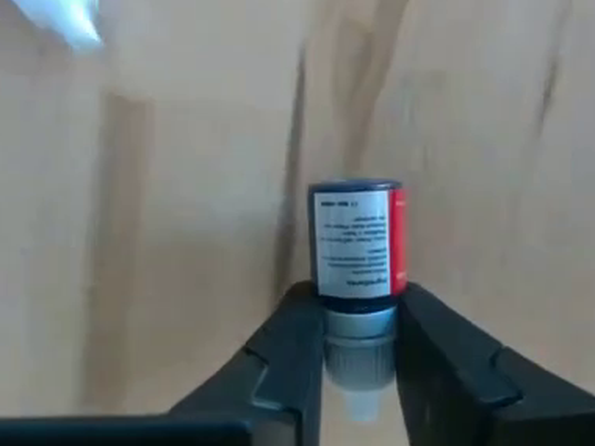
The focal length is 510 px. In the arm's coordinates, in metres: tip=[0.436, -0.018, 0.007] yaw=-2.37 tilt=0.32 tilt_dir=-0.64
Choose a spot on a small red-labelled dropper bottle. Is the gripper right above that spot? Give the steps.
Small red-labelled dropper bottle: pixel (357, 243)
Where the gripper would land: (367, 312)
Offset right in the image ~ -0.002 m
Offset up in the image ~ 0.016 m
Image right, in the arm's axes = (cos(yaw), sin(yaw)) = (cos(-2.37), sin(-2.37)) = (-0.717, -0.697)
Image up, in the arm's axes = (-sin(yaw), cos(yaw)) = (0.697, -0.717)
Move = offset right * image right + offset up * image up = -0.002 * (-0.717, -0.697) + 0.016 * (0.697, -0.717) = (0.013, -0.010) m
Goal = tip + move = (0.436, -0.018) + (0.013, -0.010) = (0.449, -0.028) m
Length of the move = sqrt(0.013**2 + (-0.010)**2) = 0.016 m
Lined up (within 0.02 m)? 0.016 < 0.02, so yes
